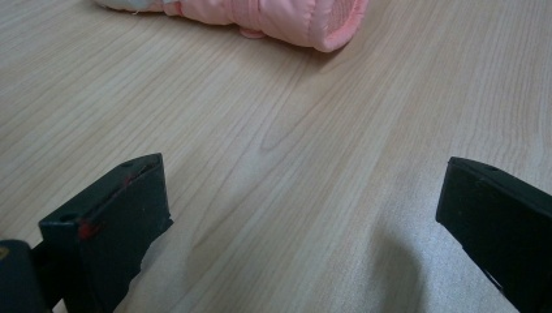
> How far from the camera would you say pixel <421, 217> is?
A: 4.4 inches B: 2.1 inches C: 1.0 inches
A
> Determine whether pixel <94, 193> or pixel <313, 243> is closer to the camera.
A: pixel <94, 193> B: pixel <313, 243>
A
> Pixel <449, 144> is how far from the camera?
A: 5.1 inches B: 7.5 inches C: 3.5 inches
A
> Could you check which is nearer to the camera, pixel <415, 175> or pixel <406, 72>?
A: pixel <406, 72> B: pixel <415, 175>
B
